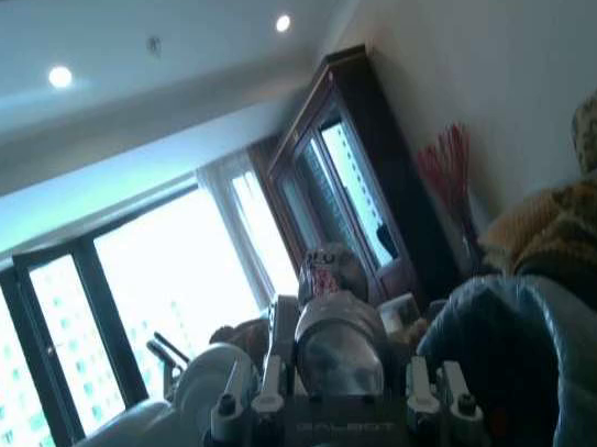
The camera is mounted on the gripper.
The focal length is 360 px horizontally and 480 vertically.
**Range to the point at (350, 214)? Round it. Spell it out.**
three hundred three centimetres

**How far away does the point at (325, 163) sit from the point where this was shot? Round it. Spell it out.**
three hundred fourteen centimetres

**camera to the point at (284, 122) distance pls
Round it. Spell it out.**
four hundred six centimetres

**What's the length of the vector from the point at (515, 137) to the point at (350, 214)? Round it. Spell it out.**
one hundred thirty-one centimetres

**Which is farther from the spot the photo was taken from, the point at (515, 137) or the point at (308, 67)?**
the point at (308, 67)

**How far do you reckon the point at (135, 370) is from the point at (308, 67)? Round it. Spell it out.**
two hundred eighty-two centimetres

**Given the point at (135, 370) and the point at (89, 151), return the one closer to the camera.**
the point at (89, 151)

